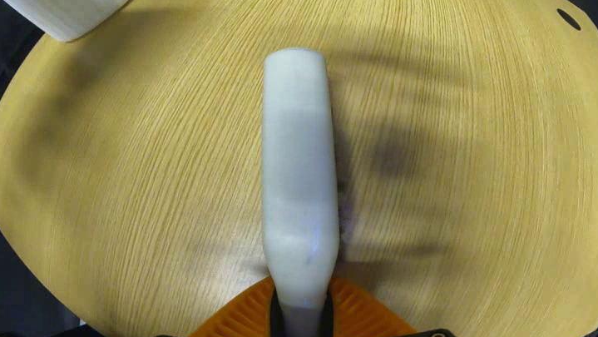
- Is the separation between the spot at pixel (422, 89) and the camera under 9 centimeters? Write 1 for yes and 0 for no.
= 0
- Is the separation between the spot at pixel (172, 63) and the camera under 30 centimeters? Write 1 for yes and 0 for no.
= 1
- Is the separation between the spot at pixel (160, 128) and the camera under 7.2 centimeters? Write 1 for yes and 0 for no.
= 0
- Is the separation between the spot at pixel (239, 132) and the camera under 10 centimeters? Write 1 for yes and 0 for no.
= 0
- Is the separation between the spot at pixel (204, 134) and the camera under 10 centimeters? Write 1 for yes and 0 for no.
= 0
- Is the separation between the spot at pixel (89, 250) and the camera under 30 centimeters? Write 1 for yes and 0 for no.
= 1
